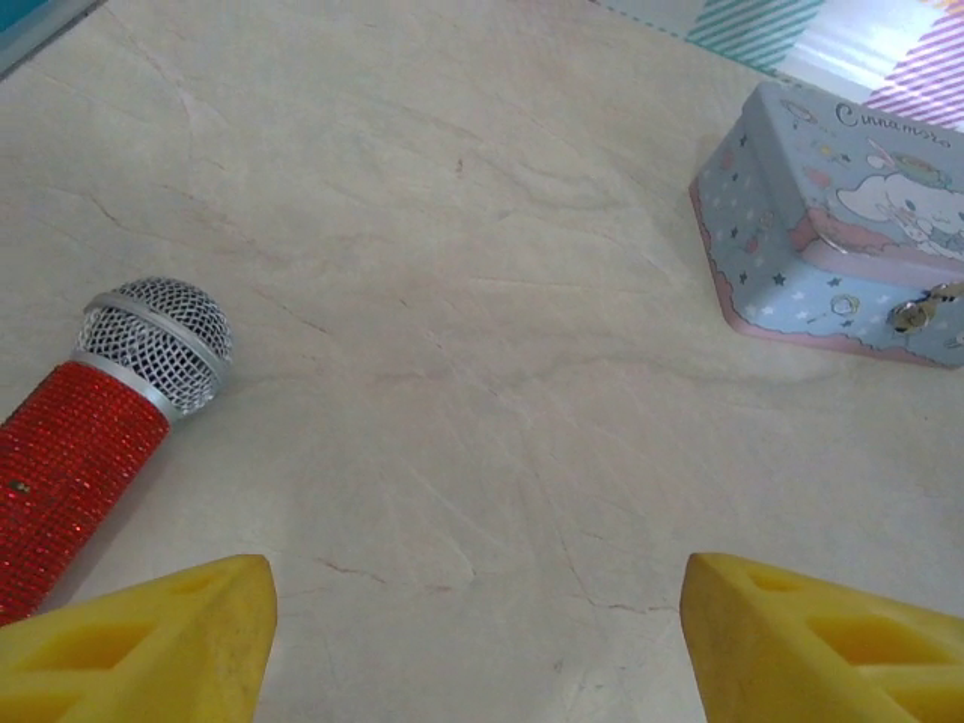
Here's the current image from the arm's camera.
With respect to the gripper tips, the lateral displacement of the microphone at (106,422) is 115 millimetres to the left.
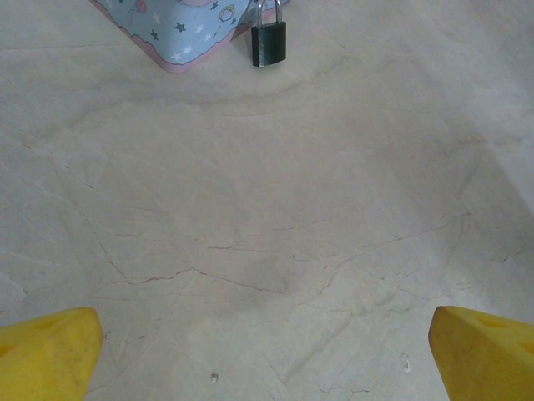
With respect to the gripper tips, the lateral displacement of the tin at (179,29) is 51 millimetres to the left.
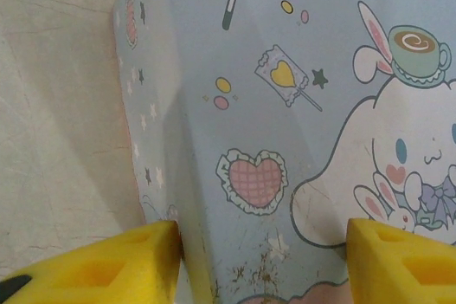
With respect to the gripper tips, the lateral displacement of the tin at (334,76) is 22 millimetres to the right.
